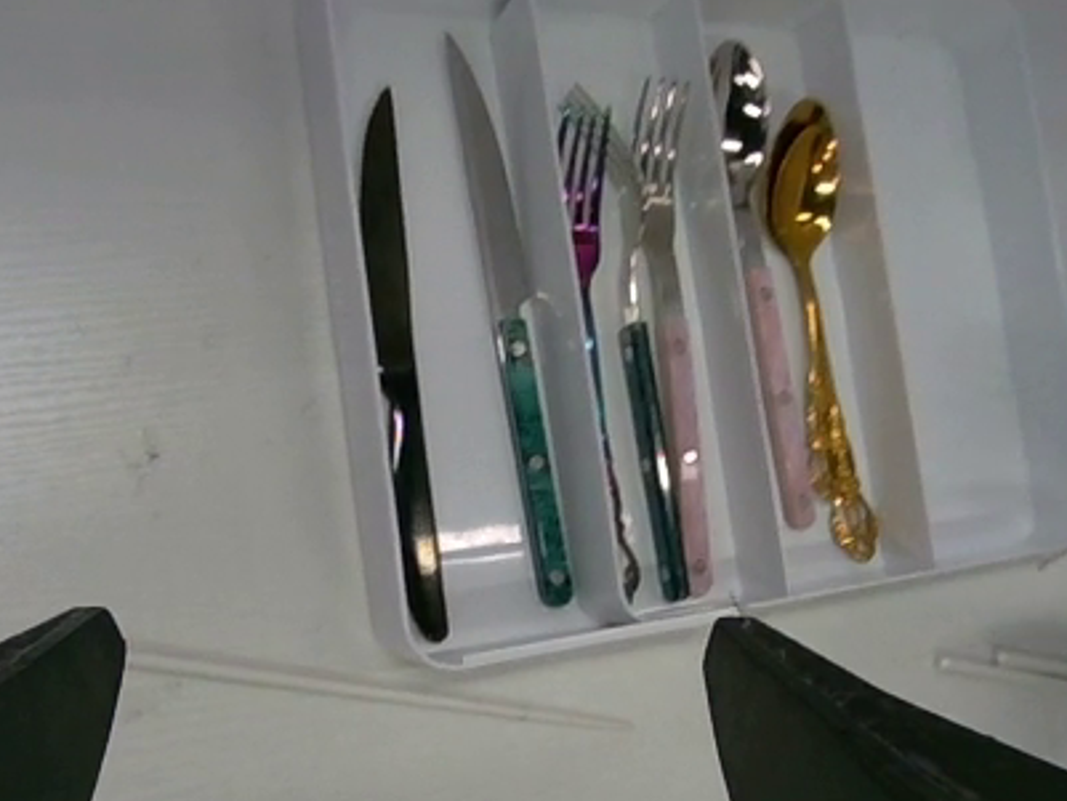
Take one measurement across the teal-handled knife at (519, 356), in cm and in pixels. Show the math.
Real size ~ 22.2 cm
Edge pixels: (470, 64), (562, 605)
Size in pixels = sqrt((562 - 470)**2 + (605 - 64)**2) = 549 px
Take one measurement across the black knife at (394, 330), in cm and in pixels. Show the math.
Real size ~ 20.4 cm
Edge pixels: (371, 114), (427, 638)
Size in pixels = sqrt((427 - 371)**2 + (638 - 114)**2) = 527 px
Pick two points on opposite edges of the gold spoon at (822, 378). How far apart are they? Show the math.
Real size ~ 19.3 cm
Edge pixels: (795, 108), (839, 545)
Size in pixels = sqrt((839 - 795)**2 + (545 - 108)**2) = 439 px
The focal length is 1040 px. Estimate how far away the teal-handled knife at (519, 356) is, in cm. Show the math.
Distance from the camera = focal length * real size / size in pixels = 1040 * 22.2 / 549 = 42.1 cm
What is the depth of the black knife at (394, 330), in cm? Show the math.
Distance from the camera = focal length * real size / size in pixels = 1040 * 20.4 / 527 = 40.3 cm
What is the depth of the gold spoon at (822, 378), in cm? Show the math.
Distance from the camera = focal length * real size / size in pixels = 1040 * 19.3 / 439 = 45.7 cm
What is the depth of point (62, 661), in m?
0.129
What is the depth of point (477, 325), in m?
0.415
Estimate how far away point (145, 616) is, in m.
0.366
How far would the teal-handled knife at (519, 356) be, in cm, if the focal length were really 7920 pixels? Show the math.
Distance from the camera = focal length * real size / size in pixels = 7920 * 22.2 / 549 = 320.3 cm
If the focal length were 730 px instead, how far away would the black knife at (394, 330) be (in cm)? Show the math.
Distance from the camera = focal length * real size / size in pixels = 730 * 20.4 / 527 = 28.3 cm
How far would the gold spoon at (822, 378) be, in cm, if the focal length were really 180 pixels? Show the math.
Distance from the camera = focal length * real size / size in pixels = 180 * 19.3 / 439 = 7.9 cm
